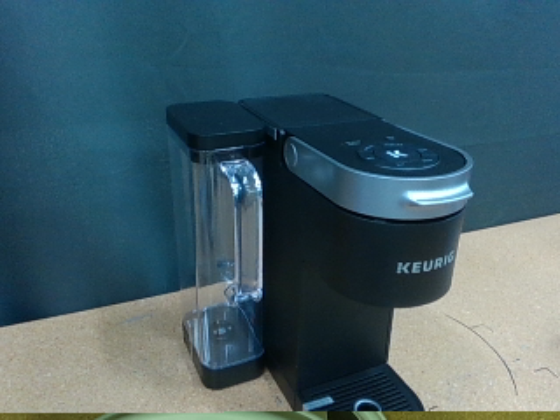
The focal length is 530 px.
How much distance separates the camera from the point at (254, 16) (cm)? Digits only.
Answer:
67.3
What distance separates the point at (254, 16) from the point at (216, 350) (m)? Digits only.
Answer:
0.408
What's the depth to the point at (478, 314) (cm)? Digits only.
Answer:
76.5
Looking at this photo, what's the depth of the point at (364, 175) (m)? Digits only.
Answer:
0.400
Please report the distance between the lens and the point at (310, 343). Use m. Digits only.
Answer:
0.556
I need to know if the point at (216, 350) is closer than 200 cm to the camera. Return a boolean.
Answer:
True
